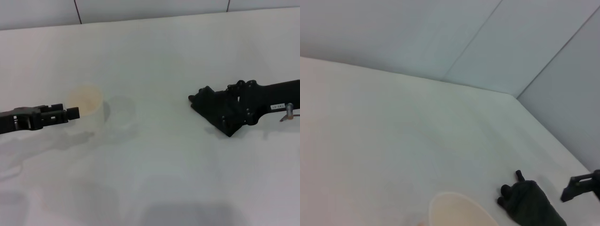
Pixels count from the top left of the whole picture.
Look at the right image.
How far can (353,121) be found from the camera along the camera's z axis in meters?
0.38

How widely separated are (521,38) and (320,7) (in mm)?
469

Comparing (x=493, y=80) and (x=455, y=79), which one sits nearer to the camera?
(x=455, y=79)

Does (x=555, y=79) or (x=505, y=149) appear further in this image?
(x=555, y=79)

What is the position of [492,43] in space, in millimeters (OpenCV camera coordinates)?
(88, -144, 684)

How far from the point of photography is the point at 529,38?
2.486 feet

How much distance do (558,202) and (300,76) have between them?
0.46 meters

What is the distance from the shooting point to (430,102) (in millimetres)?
557

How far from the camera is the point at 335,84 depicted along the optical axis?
41.5 centimetres

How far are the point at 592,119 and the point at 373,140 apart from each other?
2.163 ft

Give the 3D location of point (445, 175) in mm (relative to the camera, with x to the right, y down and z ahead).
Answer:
(-6, 80, 416)

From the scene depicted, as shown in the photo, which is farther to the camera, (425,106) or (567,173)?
(567,173)

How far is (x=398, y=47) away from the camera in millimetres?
526

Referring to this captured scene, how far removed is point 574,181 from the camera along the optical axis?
1.574 ft

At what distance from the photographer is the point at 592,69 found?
2.813 ft

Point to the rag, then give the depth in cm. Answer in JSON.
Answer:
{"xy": [538, 210], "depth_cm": 43.6}

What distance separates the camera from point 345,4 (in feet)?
1.36

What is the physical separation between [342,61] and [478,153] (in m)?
0.25
